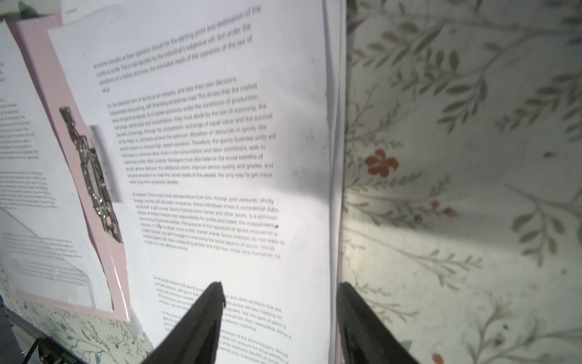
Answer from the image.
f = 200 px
The gap from the gripper tips to the sheet at (51, 264) is around 397 mm.
